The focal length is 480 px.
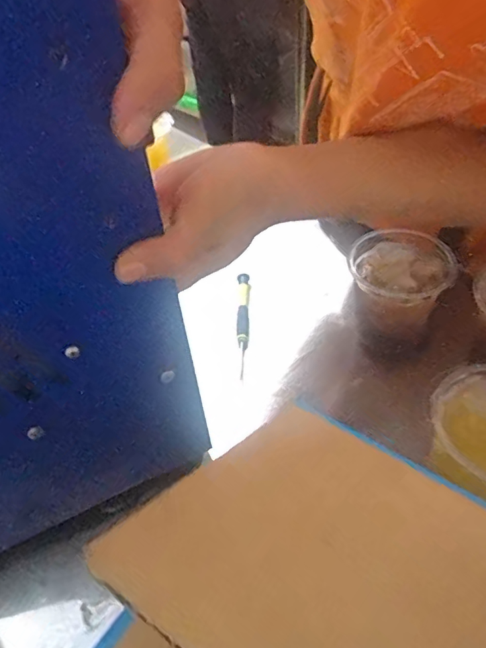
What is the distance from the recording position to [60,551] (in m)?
0.364

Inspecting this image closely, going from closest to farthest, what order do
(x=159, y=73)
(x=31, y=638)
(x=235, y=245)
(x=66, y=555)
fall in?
(x=159, y=73) < (x=235, y=245) < (x=31, y=638) < (x=66, y=555)

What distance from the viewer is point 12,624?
331 millimetres

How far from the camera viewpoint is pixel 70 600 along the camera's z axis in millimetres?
338

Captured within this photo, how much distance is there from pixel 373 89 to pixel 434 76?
0.037 m

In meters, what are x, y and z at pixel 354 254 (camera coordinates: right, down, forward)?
(0.101, -0.063, 0.430)

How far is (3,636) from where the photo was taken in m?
0.326

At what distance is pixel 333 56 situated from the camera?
362 mm

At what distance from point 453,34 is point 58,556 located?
41.7cm

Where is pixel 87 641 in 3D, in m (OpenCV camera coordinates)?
(-0.103, 0.211, 0.316)

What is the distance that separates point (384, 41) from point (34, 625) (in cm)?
42.8

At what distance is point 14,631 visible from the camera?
1.074 feet

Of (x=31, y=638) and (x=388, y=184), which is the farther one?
(x=31, y=638)

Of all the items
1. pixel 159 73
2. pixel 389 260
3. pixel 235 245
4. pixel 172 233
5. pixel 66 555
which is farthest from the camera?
pixel 389 260

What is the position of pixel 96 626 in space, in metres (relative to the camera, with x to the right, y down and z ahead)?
(-0.099, 0.205, 0.322)

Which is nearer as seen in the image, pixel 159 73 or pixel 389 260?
pixel 159 73

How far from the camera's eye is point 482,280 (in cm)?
39.1

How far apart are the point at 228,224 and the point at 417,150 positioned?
0.129m

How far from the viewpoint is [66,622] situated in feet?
1.073

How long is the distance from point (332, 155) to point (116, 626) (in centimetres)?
26.5

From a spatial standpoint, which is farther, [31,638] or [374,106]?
[31,638]

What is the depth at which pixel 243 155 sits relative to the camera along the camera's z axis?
0.276 metres

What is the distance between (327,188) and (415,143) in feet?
0.199
